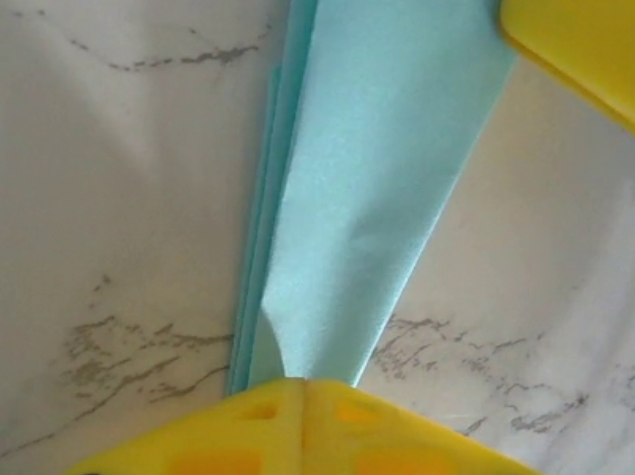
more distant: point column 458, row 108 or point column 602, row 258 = point column 602, row 258
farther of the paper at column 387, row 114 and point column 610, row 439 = point column 610, row 439
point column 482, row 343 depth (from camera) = 12.0 cm
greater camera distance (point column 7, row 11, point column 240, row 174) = point column 240, row 174
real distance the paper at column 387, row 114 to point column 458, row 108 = 1.5 cm
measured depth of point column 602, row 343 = 14.9 cm
